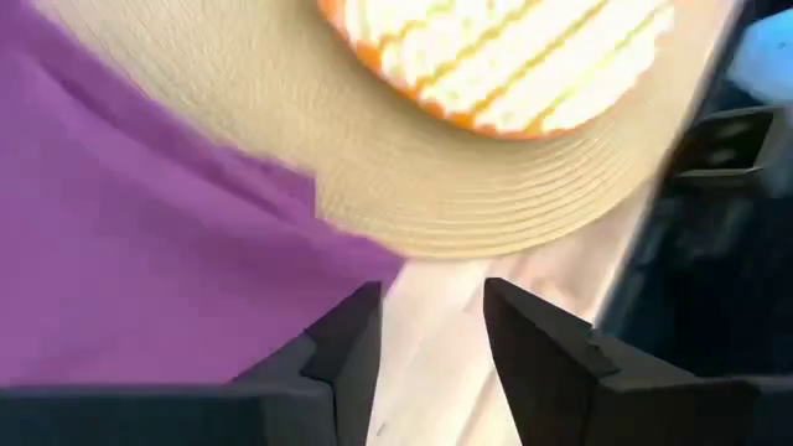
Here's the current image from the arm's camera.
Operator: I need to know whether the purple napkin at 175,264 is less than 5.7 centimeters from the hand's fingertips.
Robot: No
